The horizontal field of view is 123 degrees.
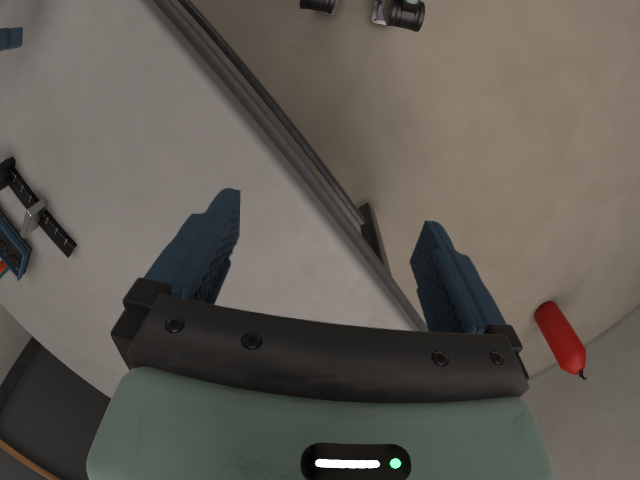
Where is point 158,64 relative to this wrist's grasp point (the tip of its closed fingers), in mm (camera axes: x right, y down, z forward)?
(-200, -204, 124)

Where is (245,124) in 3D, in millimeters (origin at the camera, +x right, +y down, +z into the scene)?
(-88, -137, 327)

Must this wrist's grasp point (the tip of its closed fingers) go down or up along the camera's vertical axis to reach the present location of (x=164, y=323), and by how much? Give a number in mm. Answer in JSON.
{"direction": "down", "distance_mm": 25}

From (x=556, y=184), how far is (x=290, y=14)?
142.1 centimetres

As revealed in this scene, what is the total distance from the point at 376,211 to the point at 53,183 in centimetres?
115.0

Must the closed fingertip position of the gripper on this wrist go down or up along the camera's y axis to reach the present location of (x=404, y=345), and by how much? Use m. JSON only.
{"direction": "down", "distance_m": 0.031}

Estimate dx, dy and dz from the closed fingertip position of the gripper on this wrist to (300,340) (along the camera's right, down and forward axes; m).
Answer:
(-0.010, 0.028, -0.091)

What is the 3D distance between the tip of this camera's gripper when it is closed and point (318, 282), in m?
0.303

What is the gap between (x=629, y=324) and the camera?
64.67 inches

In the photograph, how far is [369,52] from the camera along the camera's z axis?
917 mm

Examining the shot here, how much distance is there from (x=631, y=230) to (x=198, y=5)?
2769 mm

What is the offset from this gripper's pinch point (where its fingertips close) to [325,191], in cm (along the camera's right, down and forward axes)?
(0.2, -6.3, 27.0)

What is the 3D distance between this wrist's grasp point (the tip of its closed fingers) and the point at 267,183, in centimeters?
23.0

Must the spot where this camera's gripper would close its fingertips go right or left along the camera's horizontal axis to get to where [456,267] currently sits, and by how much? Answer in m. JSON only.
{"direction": "right", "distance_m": 0.051}

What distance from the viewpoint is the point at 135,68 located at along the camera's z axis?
10.90 inches

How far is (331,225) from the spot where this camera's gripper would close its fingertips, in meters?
0.252

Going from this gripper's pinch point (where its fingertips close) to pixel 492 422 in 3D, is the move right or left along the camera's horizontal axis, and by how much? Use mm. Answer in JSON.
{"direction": "right", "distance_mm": 31}

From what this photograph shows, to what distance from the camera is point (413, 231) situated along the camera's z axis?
131.8 cm

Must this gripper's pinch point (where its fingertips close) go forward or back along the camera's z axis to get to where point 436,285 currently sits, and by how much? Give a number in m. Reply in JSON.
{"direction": "back", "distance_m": 0.030}

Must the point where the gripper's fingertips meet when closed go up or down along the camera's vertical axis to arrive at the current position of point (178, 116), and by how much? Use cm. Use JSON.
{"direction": "up", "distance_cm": 14.5}
